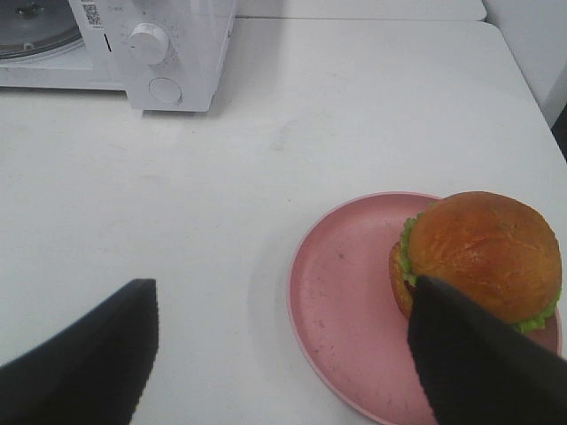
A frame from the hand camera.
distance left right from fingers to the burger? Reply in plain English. It comes to 12.7 centimetres right.
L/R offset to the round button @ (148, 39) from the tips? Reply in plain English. About 12.4 centimetres left.
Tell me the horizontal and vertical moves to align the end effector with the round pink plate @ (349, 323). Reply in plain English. Translate 5.8 centimetres right and 15.4 centimetres down.
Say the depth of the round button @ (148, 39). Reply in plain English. About 43.6 centimetres from the camera.
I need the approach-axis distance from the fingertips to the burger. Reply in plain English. Approx. 14.9 centimetres.
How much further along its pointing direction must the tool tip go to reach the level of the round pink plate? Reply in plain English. 19.8 centimetres.
